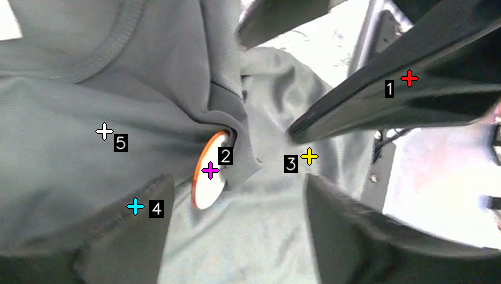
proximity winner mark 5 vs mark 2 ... Mark 2.
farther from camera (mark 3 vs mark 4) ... Mark 3.
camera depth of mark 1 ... 111 mm.
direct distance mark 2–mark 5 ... 90 mm.
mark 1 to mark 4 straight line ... 102 mm.
